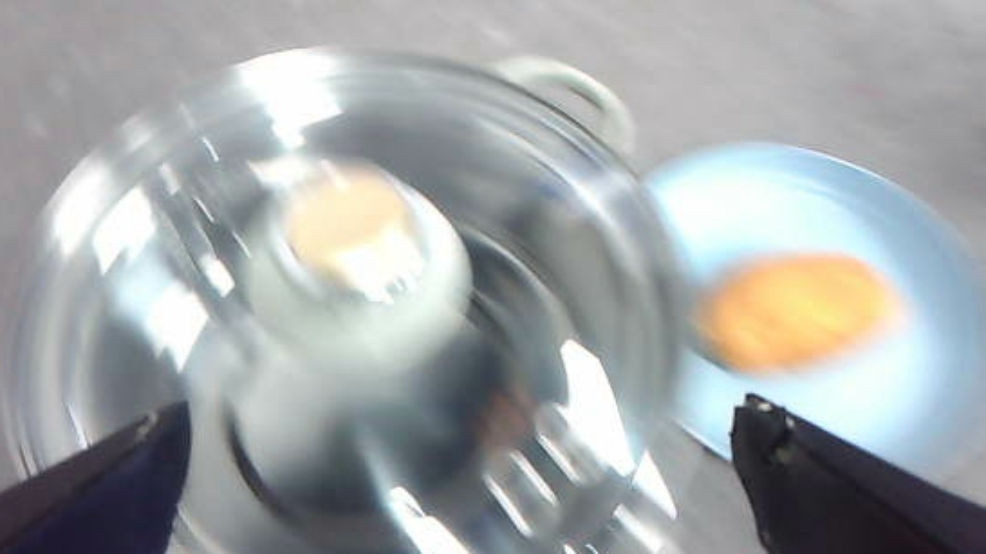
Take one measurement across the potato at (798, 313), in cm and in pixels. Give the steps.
Actual span ≈ 6.0 cm
Edge pixels: (792, 253), (805, 369)
Span in pixels = √((805 - 792)² + (369 - 253)²) = 117 px
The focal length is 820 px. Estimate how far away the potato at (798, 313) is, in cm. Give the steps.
Depth = focal length · actual span / span in pixels = 820 · 6.0 / 117 = 42.1 cm
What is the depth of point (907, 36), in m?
0.559
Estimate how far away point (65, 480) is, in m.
0.101
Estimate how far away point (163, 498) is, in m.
0.119
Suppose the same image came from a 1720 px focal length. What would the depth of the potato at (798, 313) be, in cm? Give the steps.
Depth = focal length · actual span / span in pixels = 1720 · 6.0 / 117 = 88.2 cm
